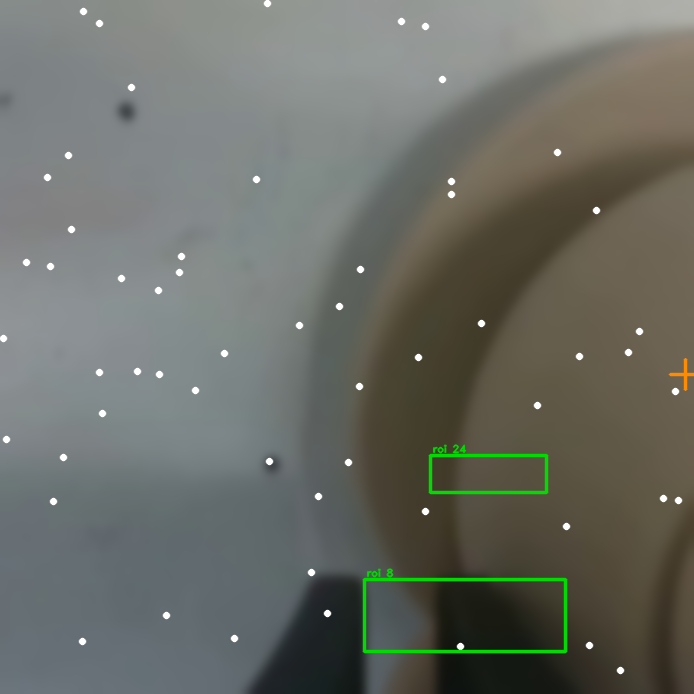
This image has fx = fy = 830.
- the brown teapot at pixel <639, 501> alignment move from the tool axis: 0.02 metres to the right, then 0.02 metres up.
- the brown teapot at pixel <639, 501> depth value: 0.09 metres.
